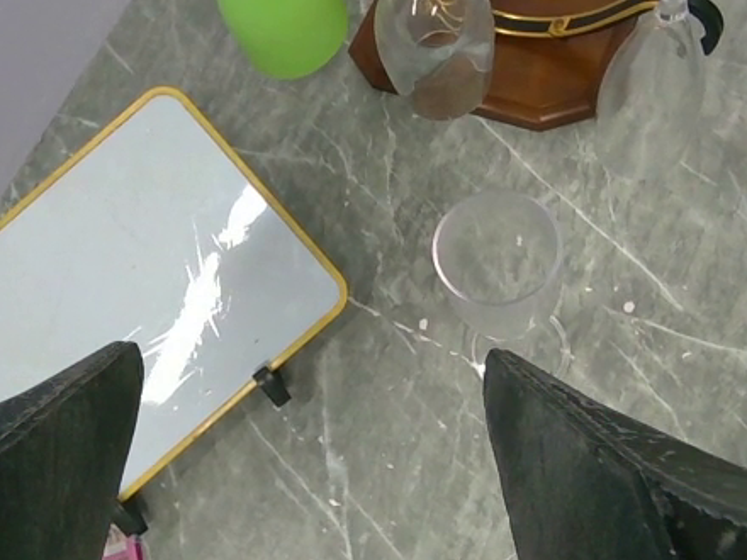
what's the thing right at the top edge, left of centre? It's a bright green, smooth object with a rounded end, only partly in view.
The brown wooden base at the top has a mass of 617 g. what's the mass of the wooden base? 617 g
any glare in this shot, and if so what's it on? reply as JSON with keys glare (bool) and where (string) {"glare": true, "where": "the white board's surface"}
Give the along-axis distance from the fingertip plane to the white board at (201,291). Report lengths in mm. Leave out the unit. 224
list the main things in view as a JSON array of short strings ["white board with yellow rim", "clear cup", "clear glass or plastic vessels", "green object", "brown wooden base", "black band with gold trim", "dark gripper fingers", "grey marbled surface"]
